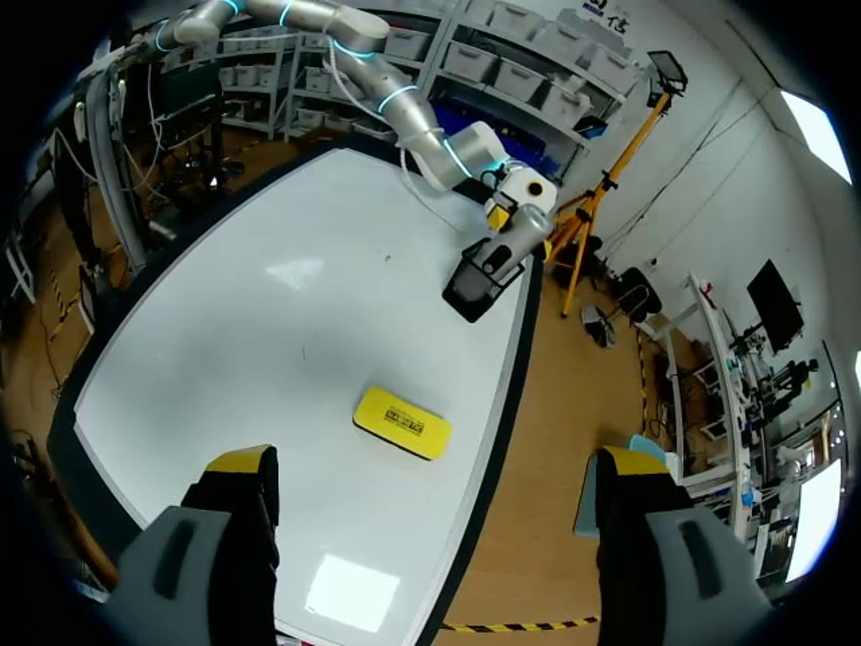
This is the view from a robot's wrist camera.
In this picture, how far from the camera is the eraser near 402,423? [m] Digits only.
0.306
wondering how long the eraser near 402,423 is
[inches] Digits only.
4.4
